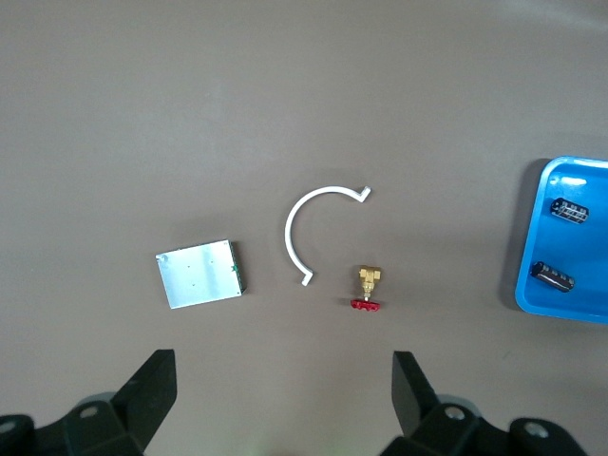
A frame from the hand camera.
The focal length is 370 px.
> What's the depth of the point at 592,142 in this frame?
60.3 cm.
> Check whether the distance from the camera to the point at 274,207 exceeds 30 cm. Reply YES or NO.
YES.
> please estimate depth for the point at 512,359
65.9 cm.
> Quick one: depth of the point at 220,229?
65.1 cm.
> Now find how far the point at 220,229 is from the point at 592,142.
64.1 cm.
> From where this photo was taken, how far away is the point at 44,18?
61.4 cm.
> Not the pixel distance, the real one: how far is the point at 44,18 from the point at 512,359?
100.4 cm.
